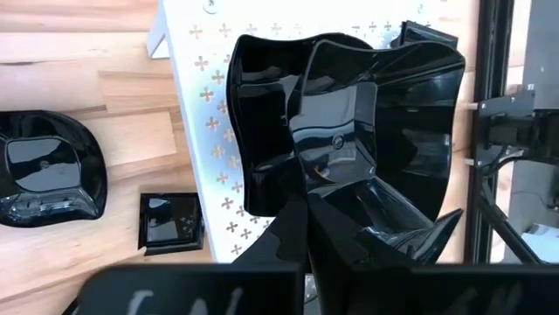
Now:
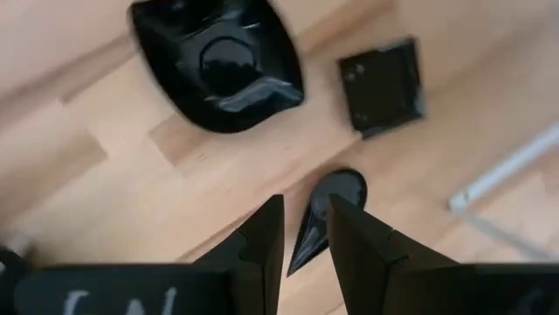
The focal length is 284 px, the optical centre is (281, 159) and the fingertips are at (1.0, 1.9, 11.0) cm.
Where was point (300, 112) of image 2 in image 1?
[97, 221]
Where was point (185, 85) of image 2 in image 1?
out of view
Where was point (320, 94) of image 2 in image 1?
[120, 213]
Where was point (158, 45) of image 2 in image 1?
out of view
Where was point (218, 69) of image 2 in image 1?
[33, 169]
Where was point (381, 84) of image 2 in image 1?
[170, 217]
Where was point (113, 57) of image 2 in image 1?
out of view
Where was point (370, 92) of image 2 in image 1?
[160, 221]
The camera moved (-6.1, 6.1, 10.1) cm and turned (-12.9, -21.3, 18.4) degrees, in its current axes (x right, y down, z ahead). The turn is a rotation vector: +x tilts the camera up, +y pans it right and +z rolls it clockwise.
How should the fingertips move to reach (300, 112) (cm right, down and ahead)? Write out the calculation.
Same point in image 1: (97, 221)
Lens distortion: small
Without the rotation = (97, 221) rotated by (12.9, 21.3, -18.4) degrees = (239, 183)
Disparity in y = 183 - 112 = 71 px
Pixels from centre = 183 - 159 = 24 px
Depth = (focal length × move down - pixels from centre × move ahead) / disparity = (284 × 6.1 - 24 × 10.1) / 71 = (1732.4 - 242.4) / 71 = 1490 / 71 = 21.0 cm
Right of the camera = (x - centre x) × depth / focal length = (300 - 281) × 21.0 / 284 = 1.4 cm
Down from the camera = (y - centre y) × depth / focal length = (112 - 159) × 21.0 / 284 = -3.5 cm
Offset = (right, down, depth) - fingertips = (1.4, -3.5, 21.0) - (1.0, 1.9, 11.0) = (0.4, -5.4, 10.0) cm
Between the fingers? no
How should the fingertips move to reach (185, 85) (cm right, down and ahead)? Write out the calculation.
Same point in image 1: out of view, so can't triangulate
Estimated depth ≈ 17.7 cm
Right of the camera = (x - centre x) × depth / focal length = (185 - 281) × 17.7 / 284 = -6.0 cm
Down from the camera = (y - centre y) × depth / focal length = (85 - 159) × 17.7 / 284 = -4.6 cm
Offset = (right, down, depth) - fingertips = (-6.0, -4.6, 17.7) - (1.0, 1.9, 11.0) = (-7.0, -6.5, 6.7) cm
Between the fingers? no
